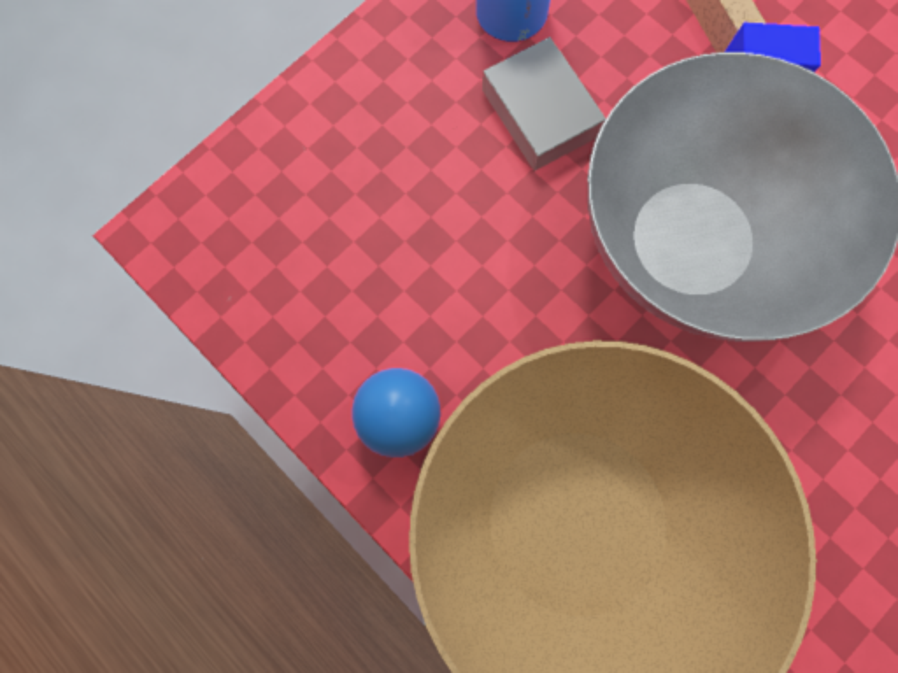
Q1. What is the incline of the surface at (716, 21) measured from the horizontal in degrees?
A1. 90°

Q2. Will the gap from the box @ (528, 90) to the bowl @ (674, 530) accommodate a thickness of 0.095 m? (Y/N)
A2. Y

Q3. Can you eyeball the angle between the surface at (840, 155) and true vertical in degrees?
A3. 22°

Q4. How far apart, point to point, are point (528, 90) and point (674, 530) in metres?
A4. 0.374 m

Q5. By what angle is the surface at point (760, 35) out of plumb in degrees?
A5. 90°

